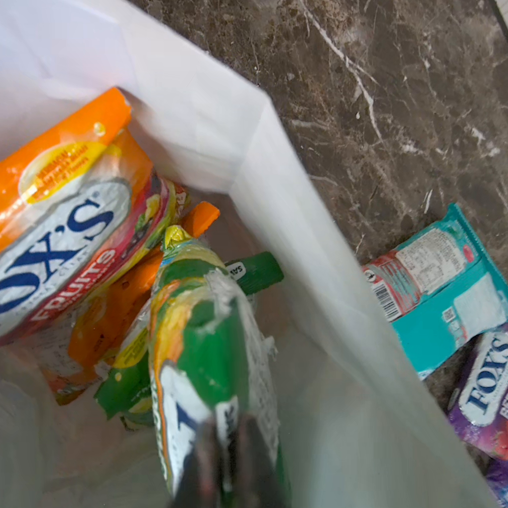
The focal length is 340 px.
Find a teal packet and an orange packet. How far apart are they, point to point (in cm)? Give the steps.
Teal packet: pixel (442, 291), depth: about 33.5 cm
Orange packet: pixel (48, 226), depth: about 11.3 cm
Difference in the image plane: about 27.7 cm
Depth difference = 33.5 - 11.3 = 22.2 cm
Total distance = sqrt(difference in the image plane^2 + depth difference^2) = sqrt(27.7^2 + 22.2^2) = 35.5 cm
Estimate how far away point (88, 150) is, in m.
0.105
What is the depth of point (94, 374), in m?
0.256
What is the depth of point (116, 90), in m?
0.105
